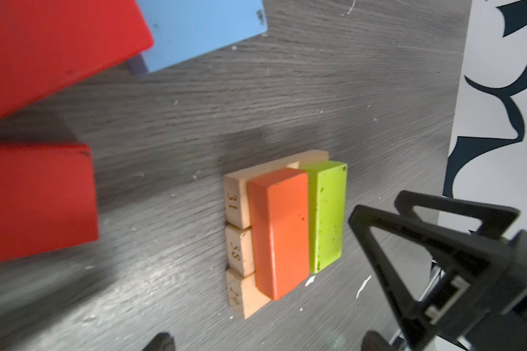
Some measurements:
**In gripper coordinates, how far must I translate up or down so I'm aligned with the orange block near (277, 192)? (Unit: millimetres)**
33 mm up

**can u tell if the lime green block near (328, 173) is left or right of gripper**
Right

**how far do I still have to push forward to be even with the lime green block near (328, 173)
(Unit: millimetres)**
76 mm

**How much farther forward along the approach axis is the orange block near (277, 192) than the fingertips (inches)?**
2.0 in

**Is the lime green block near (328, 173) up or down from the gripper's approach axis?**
Up

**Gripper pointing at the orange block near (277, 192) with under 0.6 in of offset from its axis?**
Nope

